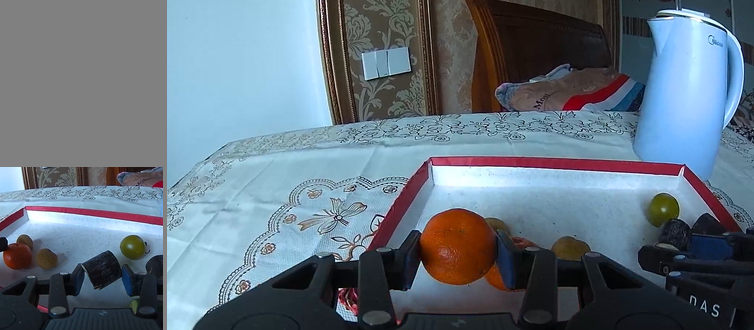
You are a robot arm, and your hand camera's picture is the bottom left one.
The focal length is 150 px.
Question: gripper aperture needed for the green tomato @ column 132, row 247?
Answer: about 1.4 in

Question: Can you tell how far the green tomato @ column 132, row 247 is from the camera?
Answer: about 7.7 in

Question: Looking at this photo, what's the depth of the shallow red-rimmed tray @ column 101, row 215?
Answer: about 10.9 in

